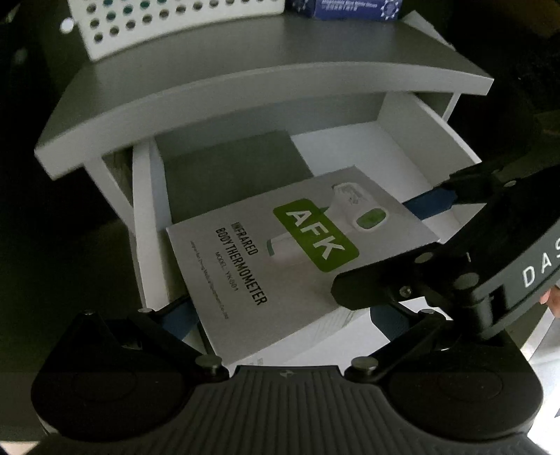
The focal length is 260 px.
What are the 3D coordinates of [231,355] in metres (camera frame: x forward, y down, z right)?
(0.102, 0.053, -0.024)

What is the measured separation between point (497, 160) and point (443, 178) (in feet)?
0.47

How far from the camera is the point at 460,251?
0.07 metres

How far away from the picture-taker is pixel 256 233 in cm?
15.2

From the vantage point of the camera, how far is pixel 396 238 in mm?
157

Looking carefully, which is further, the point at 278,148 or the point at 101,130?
the point at 278,148

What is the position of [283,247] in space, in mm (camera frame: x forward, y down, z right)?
(146, 9, -2)

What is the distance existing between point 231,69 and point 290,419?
0.503ft

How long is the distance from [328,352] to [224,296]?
0.11m

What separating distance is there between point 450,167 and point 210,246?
0.27 metres

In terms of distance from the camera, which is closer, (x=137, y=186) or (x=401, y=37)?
(x=137, y=186)

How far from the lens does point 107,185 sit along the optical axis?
0.17 m

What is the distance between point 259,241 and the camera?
0.484ft

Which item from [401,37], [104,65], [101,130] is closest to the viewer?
[101,130]

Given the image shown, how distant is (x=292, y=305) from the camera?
0.399 feet

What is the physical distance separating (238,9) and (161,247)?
221 millimetres

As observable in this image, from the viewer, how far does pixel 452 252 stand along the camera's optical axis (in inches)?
2.88

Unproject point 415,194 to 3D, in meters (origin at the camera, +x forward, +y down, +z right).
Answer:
(0.281, -0.043, 0.149)

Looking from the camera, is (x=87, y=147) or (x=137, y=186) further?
(x=137, y=186)

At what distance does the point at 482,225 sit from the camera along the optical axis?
0.252 ft

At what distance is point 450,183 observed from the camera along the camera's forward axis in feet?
0.53

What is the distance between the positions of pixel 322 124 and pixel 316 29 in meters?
0.15

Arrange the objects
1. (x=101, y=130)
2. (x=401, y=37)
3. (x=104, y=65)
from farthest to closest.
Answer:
(x=401, y=37) → (x=104, y=65) → (x=101, y=130)
